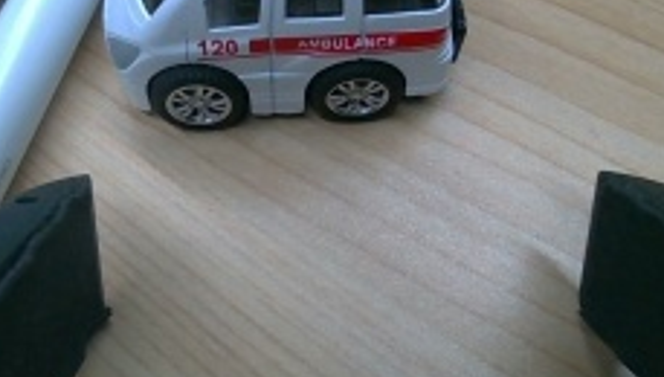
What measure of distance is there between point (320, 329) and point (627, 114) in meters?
0.073

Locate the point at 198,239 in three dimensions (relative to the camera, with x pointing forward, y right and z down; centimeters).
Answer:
(10.8, -2.3, 0.9)

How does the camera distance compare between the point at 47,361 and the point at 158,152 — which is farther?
the point at 158,152

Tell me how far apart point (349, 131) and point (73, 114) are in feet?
0.172

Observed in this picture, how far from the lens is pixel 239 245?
0.354 feet

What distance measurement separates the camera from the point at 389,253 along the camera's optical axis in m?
0.109

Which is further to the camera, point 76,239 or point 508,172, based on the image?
point 508,172

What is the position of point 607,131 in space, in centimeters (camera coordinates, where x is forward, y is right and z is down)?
(12.3, 5.2, -1.1)

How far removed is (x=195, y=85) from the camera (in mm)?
106

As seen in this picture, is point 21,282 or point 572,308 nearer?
point 21,282

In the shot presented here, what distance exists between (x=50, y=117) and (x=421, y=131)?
0.071m

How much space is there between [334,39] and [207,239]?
0.132 ft

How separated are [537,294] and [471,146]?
0.096ft

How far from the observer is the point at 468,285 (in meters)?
0.108

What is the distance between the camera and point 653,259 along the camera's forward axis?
7.6cm

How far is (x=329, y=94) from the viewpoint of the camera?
112 millimetres

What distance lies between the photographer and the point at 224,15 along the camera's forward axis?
9.8 cm

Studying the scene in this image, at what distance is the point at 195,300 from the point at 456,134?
5.7cm

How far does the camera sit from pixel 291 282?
0.347 feet

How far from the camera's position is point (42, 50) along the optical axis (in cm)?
11.2

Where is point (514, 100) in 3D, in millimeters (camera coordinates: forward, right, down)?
(125, 35, -17)
